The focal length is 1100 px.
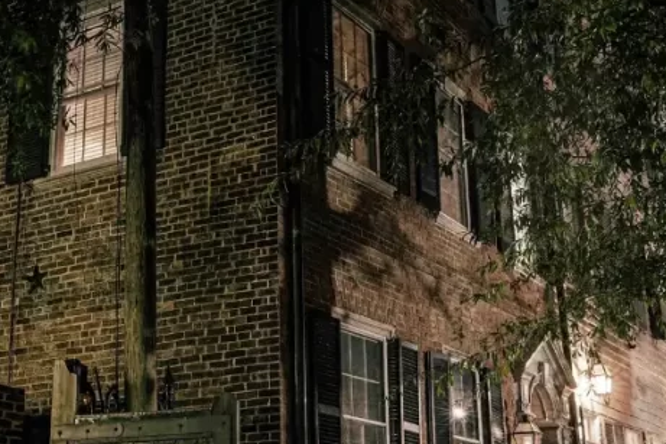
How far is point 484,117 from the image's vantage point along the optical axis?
13978 millimetres

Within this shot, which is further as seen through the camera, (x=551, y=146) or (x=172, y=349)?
(x=551, y=146)

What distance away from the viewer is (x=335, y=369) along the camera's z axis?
32.4 feet

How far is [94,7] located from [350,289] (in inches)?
157

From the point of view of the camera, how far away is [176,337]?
31.8 feet

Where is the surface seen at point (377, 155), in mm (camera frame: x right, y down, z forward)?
(451, -692, 11600)

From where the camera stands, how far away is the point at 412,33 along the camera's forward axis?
42.3 feet

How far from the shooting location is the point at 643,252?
456 inches

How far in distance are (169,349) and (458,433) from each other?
3.90 m

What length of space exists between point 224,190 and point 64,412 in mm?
3489

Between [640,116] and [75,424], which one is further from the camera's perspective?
[640,116]

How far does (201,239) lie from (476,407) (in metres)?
4.31

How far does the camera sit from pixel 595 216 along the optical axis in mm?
12417

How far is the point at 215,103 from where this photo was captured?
10271mm

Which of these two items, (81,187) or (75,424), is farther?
(81,187)

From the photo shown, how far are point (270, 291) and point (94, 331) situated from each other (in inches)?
71.6

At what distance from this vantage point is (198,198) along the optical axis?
396 inches

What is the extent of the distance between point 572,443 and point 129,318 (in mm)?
8911

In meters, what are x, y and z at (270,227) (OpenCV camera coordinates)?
(-0.55, 0.05, 9.62)

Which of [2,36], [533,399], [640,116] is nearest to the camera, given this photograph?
[2,36]

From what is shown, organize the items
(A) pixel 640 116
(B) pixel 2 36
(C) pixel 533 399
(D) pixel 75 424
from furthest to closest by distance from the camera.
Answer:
1. (C) pixel 533 399
2. (A) pixel 640 116
3. (B) pixel 2 36
4. (D) pixel 75 424

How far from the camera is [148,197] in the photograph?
26.1 feet

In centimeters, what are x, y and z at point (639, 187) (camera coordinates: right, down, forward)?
(286, -33, 1087)
